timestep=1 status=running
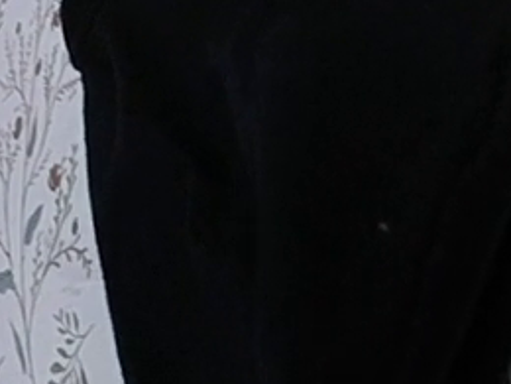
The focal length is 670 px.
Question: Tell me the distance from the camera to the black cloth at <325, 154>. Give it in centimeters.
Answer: roughly 15.0 centimetres

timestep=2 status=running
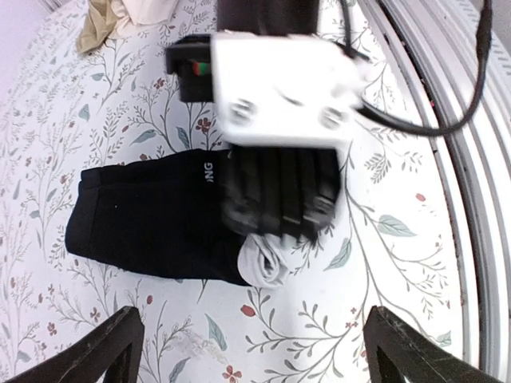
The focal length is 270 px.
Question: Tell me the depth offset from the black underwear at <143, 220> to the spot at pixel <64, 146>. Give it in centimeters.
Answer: roughly 8.2 centimetres

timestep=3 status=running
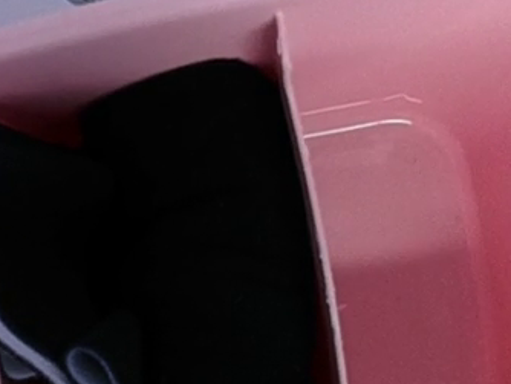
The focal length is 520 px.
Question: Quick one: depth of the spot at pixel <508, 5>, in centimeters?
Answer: roughly 8.6 centimetres

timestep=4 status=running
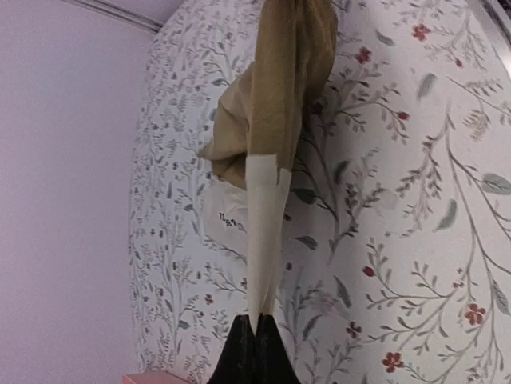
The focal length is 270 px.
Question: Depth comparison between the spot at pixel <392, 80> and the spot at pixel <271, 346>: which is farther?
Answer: the spot at pixel <392, 80>

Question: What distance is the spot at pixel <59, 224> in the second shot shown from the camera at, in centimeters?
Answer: roughly 25.0 centimetres

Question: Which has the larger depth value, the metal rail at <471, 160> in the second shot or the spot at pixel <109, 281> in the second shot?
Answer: the spot at pixel <109, 281> in the second shot

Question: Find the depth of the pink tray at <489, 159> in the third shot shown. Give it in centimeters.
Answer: roughly 14.0 centimetres

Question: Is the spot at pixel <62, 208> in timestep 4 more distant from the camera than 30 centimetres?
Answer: yes

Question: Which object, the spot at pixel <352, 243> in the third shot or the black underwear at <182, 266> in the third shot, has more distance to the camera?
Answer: the spot at pixel <352, 243> in the third shot

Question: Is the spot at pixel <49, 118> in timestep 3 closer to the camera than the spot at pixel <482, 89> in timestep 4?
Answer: yes

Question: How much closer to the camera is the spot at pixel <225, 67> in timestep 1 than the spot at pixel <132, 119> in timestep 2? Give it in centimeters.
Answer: 8.3 centimetres

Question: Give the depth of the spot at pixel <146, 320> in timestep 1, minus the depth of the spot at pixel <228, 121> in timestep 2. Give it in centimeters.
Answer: 12.2 centimetres

